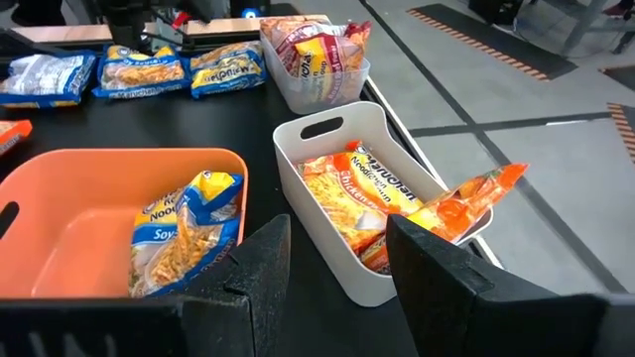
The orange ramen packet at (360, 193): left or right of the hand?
I'd say right.
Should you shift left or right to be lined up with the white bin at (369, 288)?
Confirmed: right.
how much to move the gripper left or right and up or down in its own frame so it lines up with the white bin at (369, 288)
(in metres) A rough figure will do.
In the tool frame, pointing the fingers straight at the white bin at (369, 288) calls for a shift of 0.03 m right and 0.11 m down.
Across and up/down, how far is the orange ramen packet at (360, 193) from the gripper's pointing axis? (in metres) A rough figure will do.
To center the orange ramen packet at (360, 193) on the tool axis, the gripper moves 0.04 m right and 0.08 m down.
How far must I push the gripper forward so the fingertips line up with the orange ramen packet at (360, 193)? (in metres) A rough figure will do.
The orange ramen packet at (360, 193) is 0.22 m ahead.
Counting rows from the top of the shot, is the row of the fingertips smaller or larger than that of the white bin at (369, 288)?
The row number is smaller for the fingertips.
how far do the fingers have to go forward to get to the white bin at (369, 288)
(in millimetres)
111 mm.
